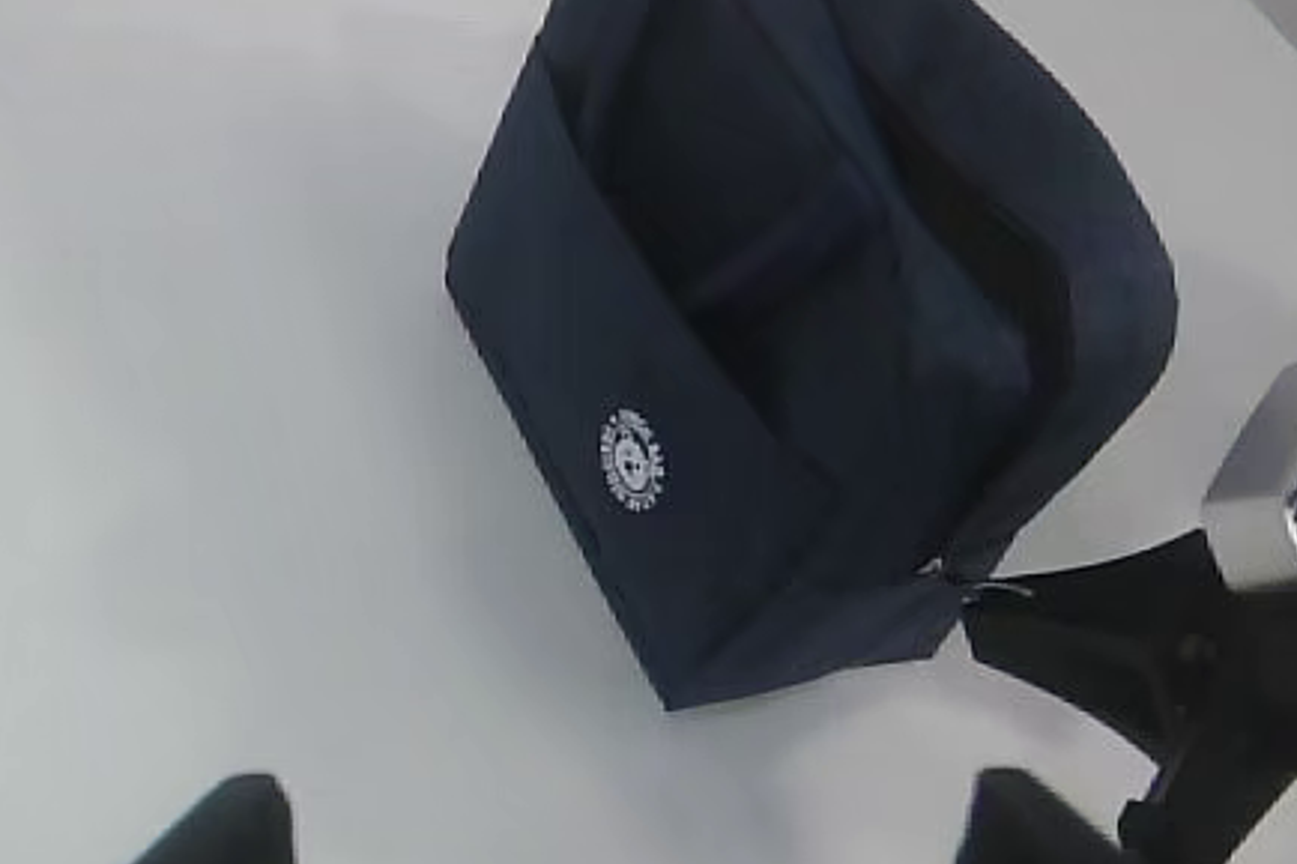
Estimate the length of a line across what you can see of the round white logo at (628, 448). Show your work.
Actual size ~ 3.4 cm
Edges: (616, 412), (648, 508)
Size in pixels = sqrt((648 - 616)**2 + (508 - 412)**2) = 101 px
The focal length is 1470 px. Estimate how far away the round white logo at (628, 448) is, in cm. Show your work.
Distance from the camera = focal length * actual size / size in pixels = 1470 * 3.4 / 101 = 49.5 cm
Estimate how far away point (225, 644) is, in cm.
47.4
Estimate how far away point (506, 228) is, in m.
0.52
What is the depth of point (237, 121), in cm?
61.2
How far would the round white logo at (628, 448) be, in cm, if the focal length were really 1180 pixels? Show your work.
Distance from the camera = focal length * actual size / size in pixels = 1180 * 3.4 / 101 = 39.7 cm
